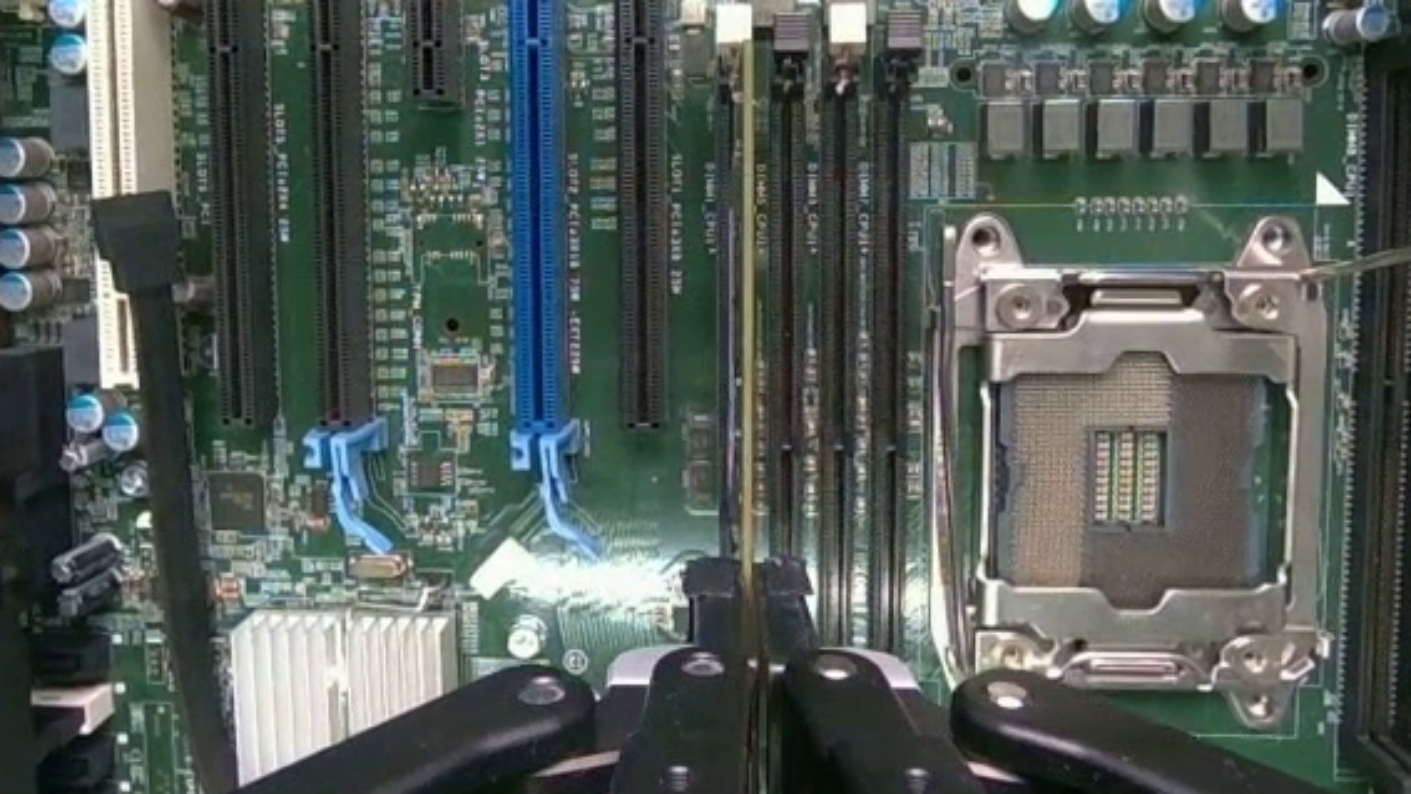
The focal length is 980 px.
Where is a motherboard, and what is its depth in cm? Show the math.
Pixel: (571, 60)
Opposite edges: (6, 287), (1359, 237)
Apparent span = √((1359 − 6)² + (287 − 237)²) = 1354 px
Actual span ≈ 27.0 cm
Distance from the camera = focal length × actual span ÷ apparent span = 980 × 27.0 ÷ 1354 = 19.5 cm
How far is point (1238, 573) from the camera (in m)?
0.192
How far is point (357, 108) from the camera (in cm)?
19.7
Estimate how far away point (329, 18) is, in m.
0.191
